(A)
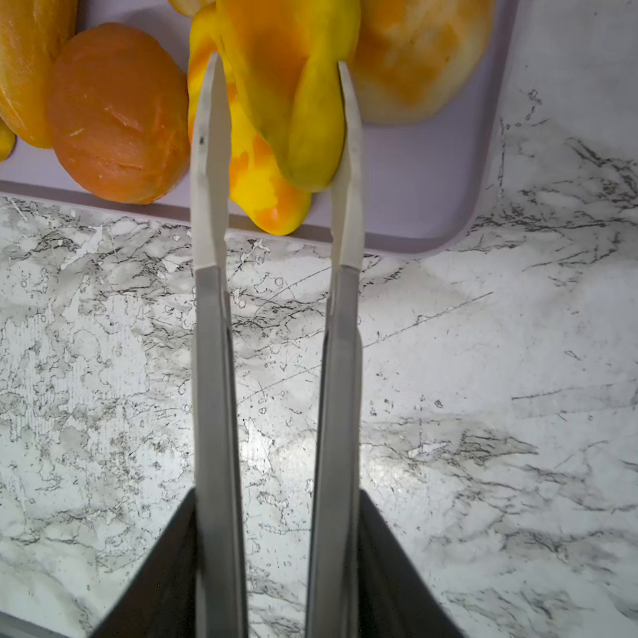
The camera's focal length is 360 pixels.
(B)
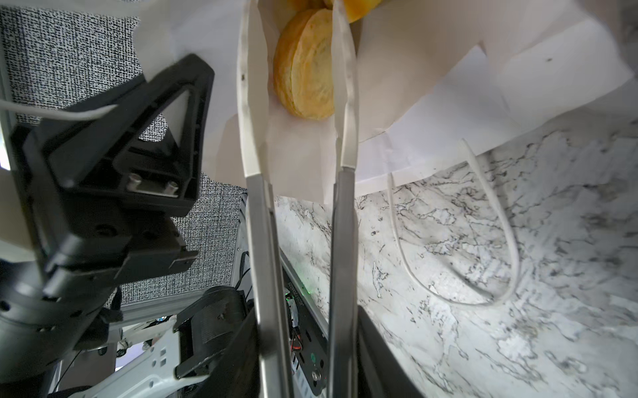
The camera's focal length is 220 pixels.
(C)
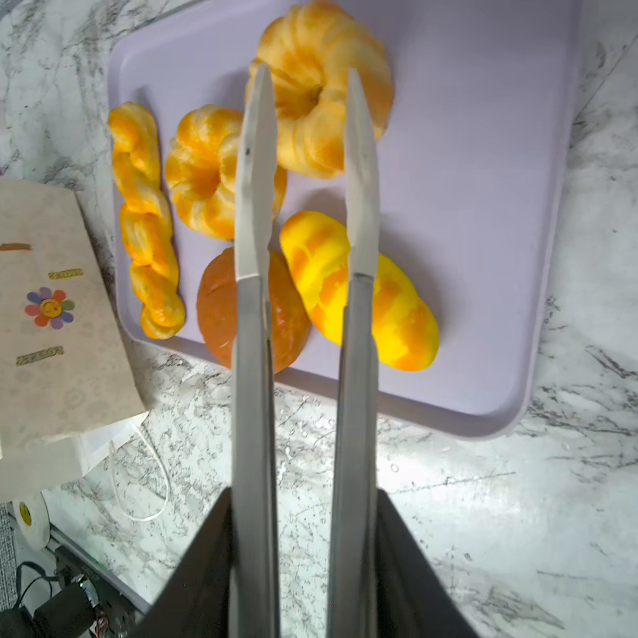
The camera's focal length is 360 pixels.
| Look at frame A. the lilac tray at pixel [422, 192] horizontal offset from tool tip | right: 3.2 inches |
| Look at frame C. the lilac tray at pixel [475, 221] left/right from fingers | right: 3.9 inches |
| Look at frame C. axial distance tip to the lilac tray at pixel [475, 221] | 5.5 inches |
